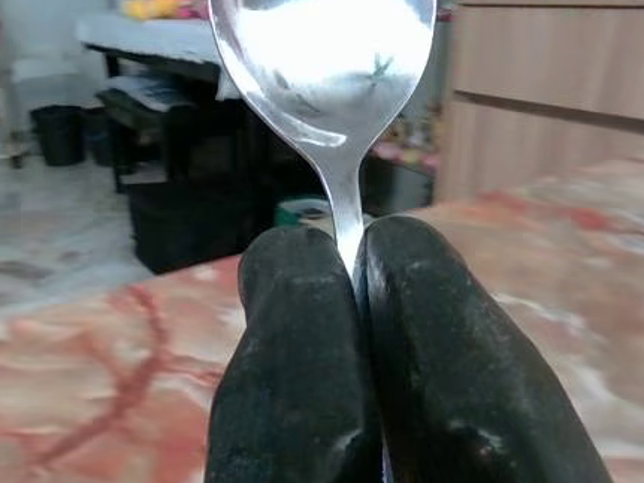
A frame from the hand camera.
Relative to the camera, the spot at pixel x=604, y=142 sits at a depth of one hundred centimetres.
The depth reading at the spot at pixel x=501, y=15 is one hundred eleven centimetres.
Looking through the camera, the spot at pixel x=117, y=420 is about twenty-six centimetres away.
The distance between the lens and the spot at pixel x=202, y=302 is thirty-six centimetres.
